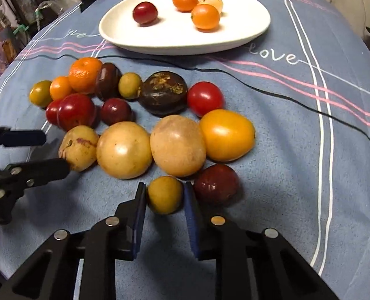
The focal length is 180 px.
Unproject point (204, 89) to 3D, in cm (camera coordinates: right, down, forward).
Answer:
(1.6, -4.8, 13.4)

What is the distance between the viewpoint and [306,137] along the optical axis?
0.434ft

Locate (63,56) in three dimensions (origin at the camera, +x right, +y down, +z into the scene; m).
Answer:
(-0.214, -0.167, 0.226)

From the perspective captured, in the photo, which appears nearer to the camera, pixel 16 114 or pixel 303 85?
pixel 303 85

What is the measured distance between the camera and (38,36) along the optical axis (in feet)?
0.980

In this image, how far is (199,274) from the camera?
0.335 ft

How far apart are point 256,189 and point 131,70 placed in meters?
0.179

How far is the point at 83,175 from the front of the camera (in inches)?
5.48

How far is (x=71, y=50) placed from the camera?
228mm

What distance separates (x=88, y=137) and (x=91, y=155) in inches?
0.59

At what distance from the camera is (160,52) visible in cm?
16.2

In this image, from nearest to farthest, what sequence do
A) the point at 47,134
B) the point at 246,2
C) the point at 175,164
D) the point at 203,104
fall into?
the point at 175,164
the point at 203,104
the point at 47,134
the point at 246,2

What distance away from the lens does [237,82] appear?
0.156 meters

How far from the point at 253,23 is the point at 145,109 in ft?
0.638

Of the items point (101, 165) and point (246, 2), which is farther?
point (246, 2)

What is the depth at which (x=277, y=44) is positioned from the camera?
0.180m

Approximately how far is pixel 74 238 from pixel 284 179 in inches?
5.56
